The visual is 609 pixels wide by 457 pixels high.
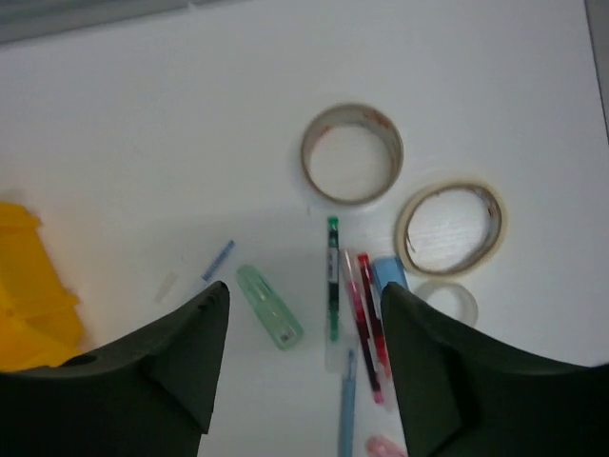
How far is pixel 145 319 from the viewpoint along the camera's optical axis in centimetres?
36.2

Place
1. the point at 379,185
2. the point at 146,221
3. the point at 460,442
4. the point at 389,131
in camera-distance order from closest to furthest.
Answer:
the point at 460,442
the point at 389,131
the point at 379,185
the point at 146,221

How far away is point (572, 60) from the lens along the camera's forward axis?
0.329m

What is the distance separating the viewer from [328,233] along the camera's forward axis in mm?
344

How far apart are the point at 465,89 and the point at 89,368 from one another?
0.360 metres

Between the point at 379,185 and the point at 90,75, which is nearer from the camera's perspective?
the point at 379,185

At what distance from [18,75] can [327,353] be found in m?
0.420

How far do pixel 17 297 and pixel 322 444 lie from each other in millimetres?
291

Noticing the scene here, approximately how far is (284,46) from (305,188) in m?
0.138

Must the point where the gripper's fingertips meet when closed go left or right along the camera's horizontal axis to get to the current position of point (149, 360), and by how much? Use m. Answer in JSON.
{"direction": "left", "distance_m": 0.030}

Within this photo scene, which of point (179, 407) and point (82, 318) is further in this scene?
point (82, 318)

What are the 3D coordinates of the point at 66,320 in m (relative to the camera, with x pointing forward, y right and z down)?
(0.345, -0.227, 0.083)

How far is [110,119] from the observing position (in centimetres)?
37.1

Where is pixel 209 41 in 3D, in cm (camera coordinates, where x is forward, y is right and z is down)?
(36.3, -9.7, -18.5)

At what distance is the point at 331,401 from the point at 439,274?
15.1 cm

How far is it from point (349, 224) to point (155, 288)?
0.197 metres

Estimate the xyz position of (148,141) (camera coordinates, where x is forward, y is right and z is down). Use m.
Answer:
(0.366, -0.158, -0.088)

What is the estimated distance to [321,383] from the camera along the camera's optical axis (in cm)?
34.3

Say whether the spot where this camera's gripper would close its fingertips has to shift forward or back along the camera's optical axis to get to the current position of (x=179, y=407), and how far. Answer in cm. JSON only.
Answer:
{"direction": "back", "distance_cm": 5.8}

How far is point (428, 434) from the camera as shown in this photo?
9.1cm

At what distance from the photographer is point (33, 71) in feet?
1.250

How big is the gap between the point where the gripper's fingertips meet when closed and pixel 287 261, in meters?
0.201

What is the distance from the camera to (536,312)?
12.82 inches

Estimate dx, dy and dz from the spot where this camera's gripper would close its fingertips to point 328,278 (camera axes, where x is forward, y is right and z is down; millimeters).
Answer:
(192, 20, 20)

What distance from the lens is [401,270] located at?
329mm

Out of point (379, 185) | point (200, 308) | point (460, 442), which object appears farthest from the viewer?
point (379, 185)
